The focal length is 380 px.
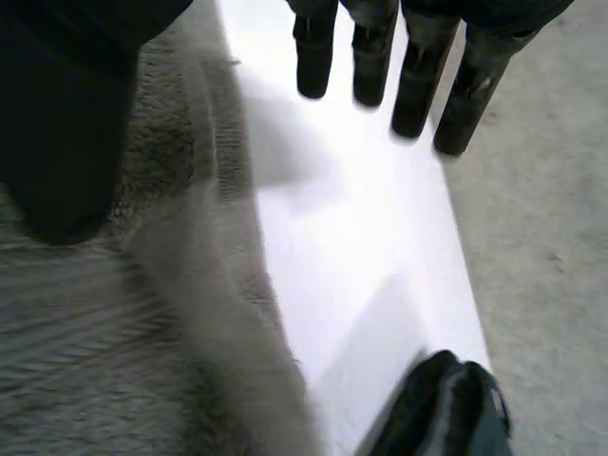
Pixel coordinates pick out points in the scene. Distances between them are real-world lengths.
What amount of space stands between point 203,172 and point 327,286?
0.366 feet

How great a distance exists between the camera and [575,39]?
0.423 metres

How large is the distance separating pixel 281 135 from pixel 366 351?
0.162 m

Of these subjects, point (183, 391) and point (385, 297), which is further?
point (385, 297)

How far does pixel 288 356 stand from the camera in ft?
0.667

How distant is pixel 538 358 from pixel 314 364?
44.6cm

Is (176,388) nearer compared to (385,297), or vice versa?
(176,388)

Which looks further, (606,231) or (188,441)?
(606,231)

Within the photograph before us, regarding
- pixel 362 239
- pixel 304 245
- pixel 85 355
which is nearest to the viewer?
pixel 85 355

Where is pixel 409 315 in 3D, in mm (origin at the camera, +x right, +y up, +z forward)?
(99, -83, 339)

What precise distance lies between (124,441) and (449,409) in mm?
201

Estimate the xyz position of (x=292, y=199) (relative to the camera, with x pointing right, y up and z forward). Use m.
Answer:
(-0.005, 0.016, 0.231)

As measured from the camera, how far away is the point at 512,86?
0.467 meters

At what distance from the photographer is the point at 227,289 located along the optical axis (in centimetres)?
17.9

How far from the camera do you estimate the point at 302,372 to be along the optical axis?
210mm

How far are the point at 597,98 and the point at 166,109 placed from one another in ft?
1.581

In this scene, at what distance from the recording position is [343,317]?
9.94 inches

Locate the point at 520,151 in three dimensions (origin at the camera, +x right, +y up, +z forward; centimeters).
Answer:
(28.1, 9.4, 47.6)

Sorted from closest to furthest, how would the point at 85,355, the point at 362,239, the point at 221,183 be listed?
1. the point at 85,355
2. the point at 221,183
3. the point at 362,239

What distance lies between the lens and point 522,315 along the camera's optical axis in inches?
20.18

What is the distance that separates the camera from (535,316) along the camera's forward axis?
0.504 metres

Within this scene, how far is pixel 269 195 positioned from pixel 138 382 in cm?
11.5

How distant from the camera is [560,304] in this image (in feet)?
1.587
